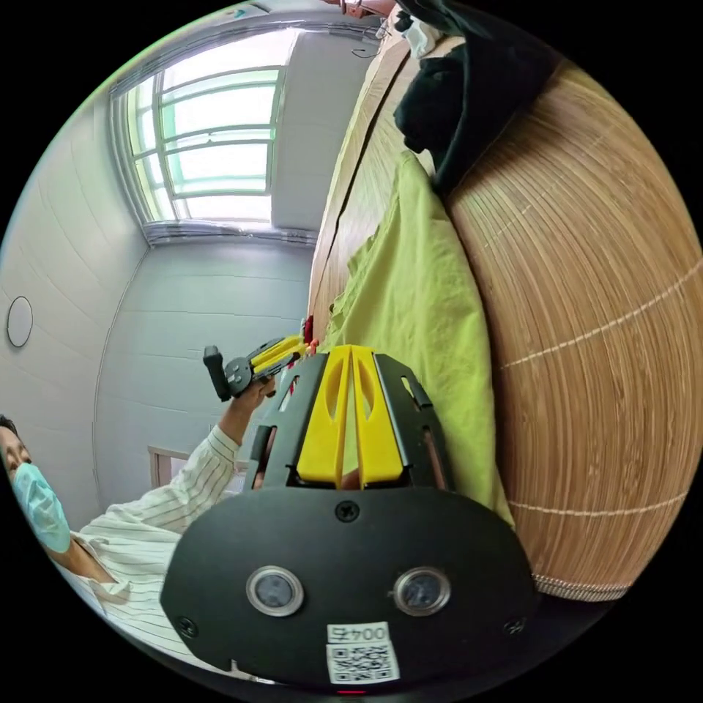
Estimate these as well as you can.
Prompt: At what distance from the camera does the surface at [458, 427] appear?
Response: It's about 3.3 in away.

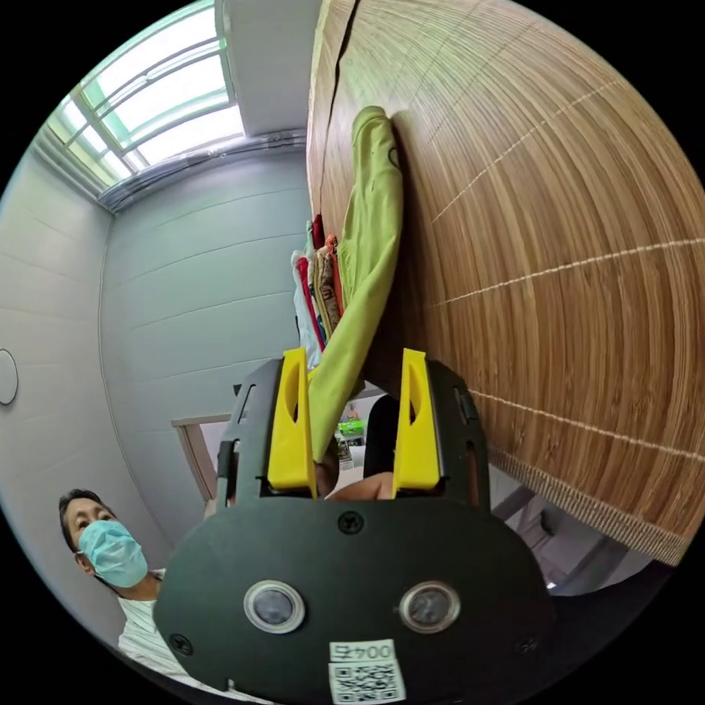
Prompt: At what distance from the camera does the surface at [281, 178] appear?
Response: It's about 61.7 in away.

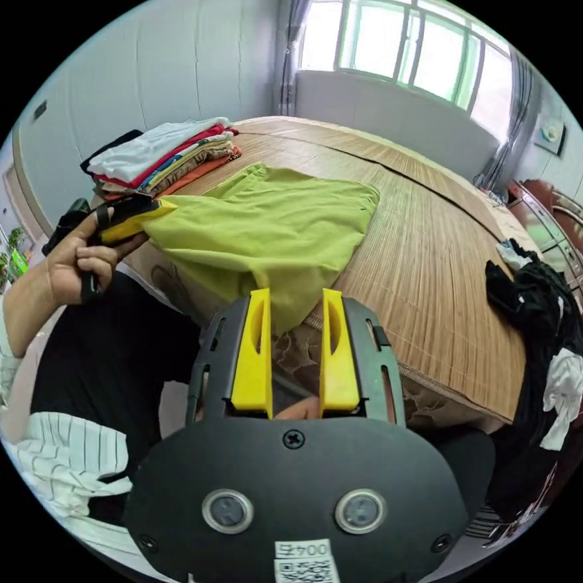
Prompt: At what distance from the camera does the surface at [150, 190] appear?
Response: It's about 12.0 in away.

